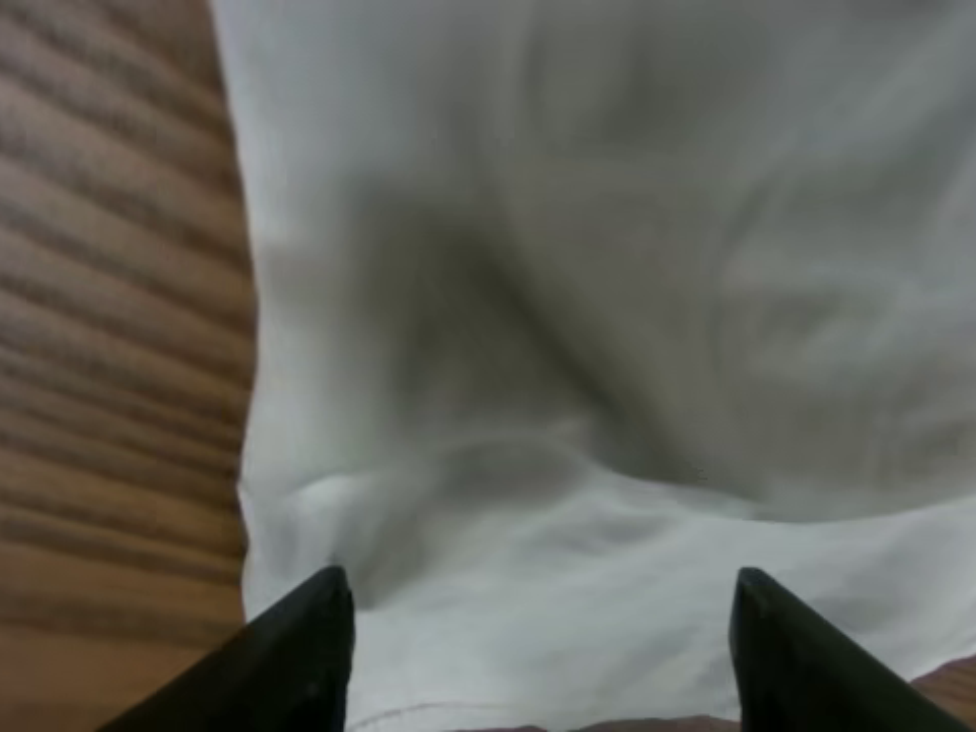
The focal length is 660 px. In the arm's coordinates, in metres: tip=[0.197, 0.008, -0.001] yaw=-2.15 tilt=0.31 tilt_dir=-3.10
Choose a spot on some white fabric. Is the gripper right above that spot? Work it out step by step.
White fabric: pixel (724, 265)
Spot straight below the gripper: (526, 521)
Gap right in the picture ~ 0.026 m
Gap up in the picture ~ 0.043 m
Picture right, in the arm's axes = (cos(yaw), sin(yaw)) = (cos(-2.15), sin(-2.15)) = (-0.547, -0.837)
Picture up, in the arm's axes = (-sin(yaw), cos(yaw)) = (0.837, -0.547)
Move = gap right * picture right + gap up * picture up = 0.026 * (-0.547, -0.837) + 0.043 * (0.837, -0.547) = (0.022, -0.045) m
New position = tip + move = (0.197, 0.008) + (0.022, -0.045) = (0.219, -0.037) m
Length of the move = sqrt(0.022**2 + (-0.045)**2) = 0.050 m
Lined up (within 0.02 m)? 0.050 >= 0.02, so no
